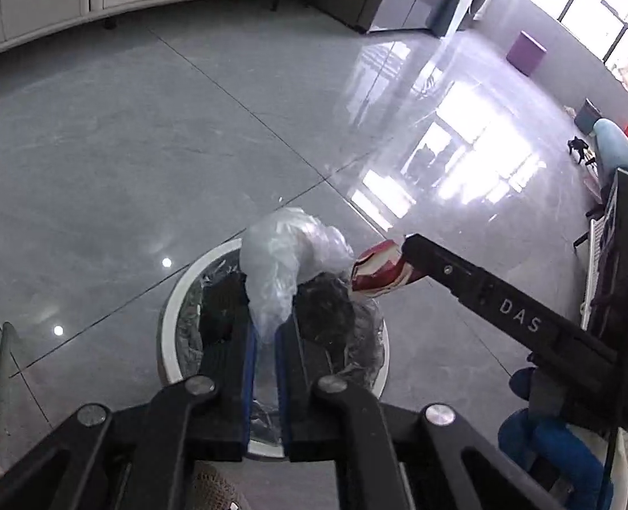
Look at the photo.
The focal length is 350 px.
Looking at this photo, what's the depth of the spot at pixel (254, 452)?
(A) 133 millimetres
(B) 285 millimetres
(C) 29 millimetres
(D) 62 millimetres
B
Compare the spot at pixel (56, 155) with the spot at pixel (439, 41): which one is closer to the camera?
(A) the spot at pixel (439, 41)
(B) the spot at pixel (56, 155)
B
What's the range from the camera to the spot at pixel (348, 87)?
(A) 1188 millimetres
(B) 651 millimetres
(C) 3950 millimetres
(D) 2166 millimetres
A
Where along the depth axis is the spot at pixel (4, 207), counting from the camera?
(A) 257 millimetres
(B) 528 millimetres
B
